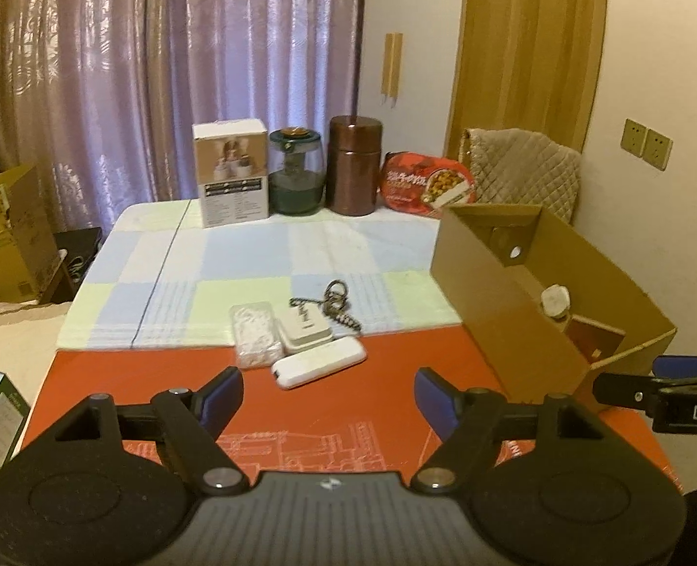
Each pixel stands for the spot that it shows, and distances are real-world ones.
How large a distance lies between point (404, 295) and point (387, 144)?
0.78 m

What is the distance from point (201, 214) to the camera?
64.1 cm

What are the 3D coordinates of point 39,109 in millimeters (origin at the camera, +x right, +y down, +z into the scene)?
(-1335, -771, 1032)

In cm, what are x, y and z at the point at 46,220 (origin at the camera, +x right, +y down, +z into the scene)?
(-106.9, -22.8, 96.2)

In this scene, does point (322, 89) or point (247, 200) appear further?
point (322, 89)

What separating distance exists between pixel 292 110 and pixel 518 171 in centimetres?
96.3

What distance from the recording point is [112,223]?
147.9 cm

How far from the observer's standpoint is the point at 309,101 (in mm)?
1407

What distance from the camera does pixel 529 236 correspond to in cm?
60.4

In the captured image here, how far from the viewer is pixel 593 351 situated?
407 millimetres

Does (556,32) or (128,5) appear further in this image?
(128,5)

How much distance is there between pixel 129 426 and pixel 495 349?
1.394ft

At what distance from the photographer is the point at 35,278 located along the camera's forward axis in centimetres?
85.9

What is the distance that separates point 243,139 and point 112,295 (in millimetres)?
344

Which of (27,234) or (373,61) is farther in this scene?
(373,61)

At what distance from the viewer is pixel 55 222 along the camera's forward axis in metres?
1.37

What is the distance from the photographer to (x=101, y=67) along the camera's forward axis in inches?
41.45

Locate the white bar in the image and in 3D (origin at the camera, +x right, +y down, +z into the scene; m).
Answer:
(319, 370), at (-0.033, 0.099, 0.408)
